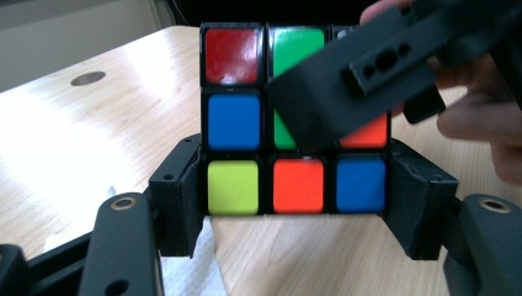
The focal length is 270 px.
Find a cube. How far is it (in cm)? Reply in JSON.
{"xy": [235, 117], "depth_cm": 7.7}
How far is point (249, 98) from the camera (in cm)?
7.6
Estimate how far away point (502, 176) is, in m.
0.122
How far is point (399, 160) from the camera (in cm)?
7.7
